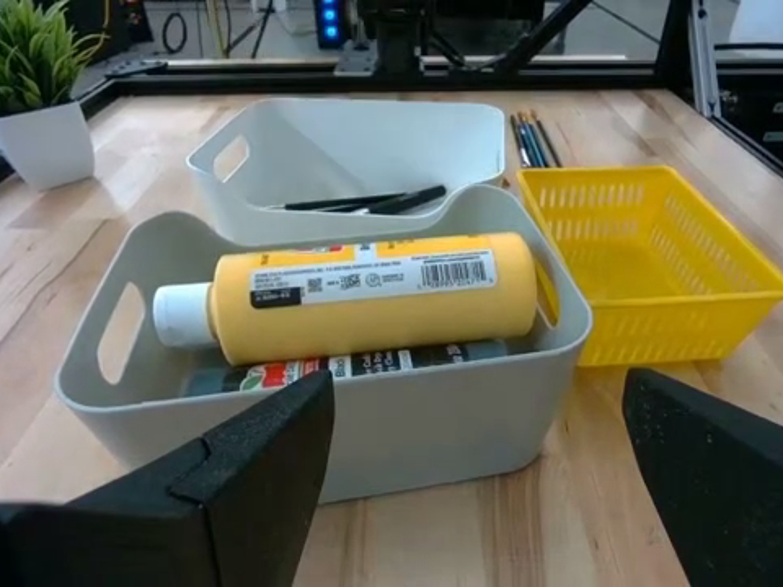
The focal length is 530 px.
If an outpainting tool extended the scene outward past the white cap @ x=180, y=300, away from the yellow bottle @ x=393, y=294, which border would grow, right or left? left
If a person described the white cap @ x=180, y=300 as being to the left of the yellow bottle @ x=393, y=294 here, did they get it right? yes
